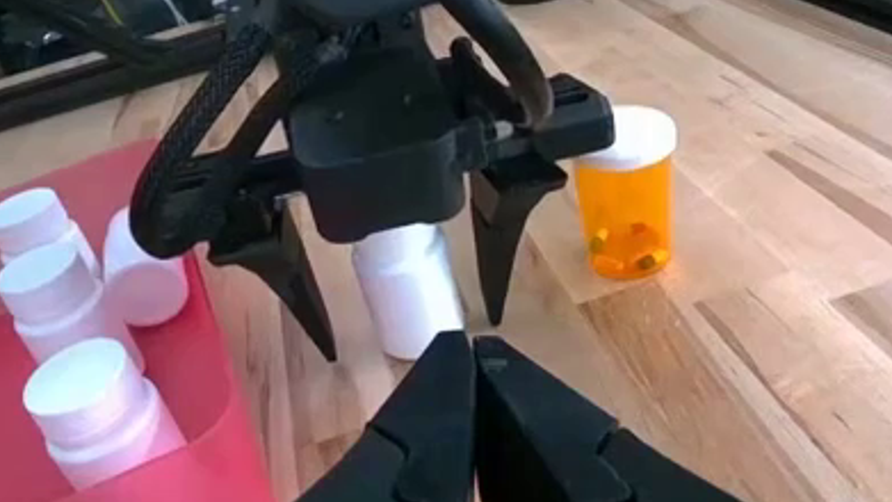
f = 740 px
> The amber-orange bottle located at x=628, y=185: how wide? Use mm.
40 millimetres.
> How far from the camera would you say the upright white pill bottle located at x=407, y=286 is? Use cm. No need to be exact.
30 centimetres.
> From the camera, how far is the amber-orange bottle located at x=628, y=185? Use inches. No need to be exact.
12 inches.
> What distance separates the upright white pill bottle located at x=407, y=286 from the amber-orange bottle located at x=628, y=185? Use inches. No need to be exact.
4 inches.
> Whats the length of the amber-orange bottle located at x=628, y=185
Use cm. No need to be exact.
8 centimetres.
